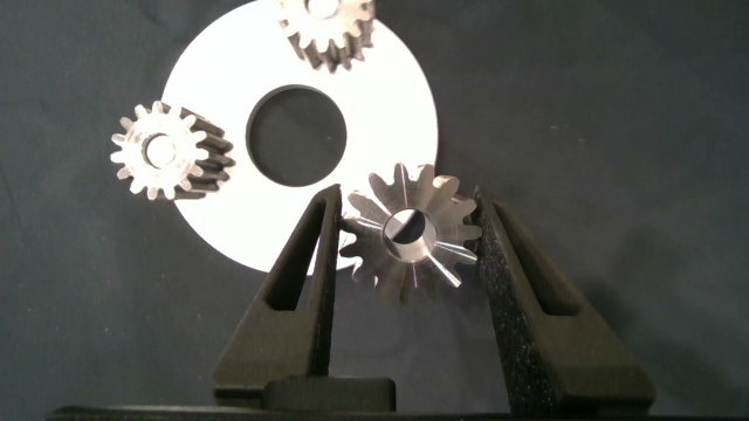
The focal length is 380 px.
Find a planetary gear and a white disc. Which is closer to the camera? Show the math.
Planetary gear: at (404, 264), depth ~ 11.2 cm
White disc: at (240, 63), depth ~ 18.6 cm
Depths: 11.2 < 18.6
Closer: planetary gear
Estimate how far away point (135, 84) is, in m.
0.19
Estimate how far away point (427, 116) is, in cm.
19.1
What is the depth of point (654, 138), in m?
0.20
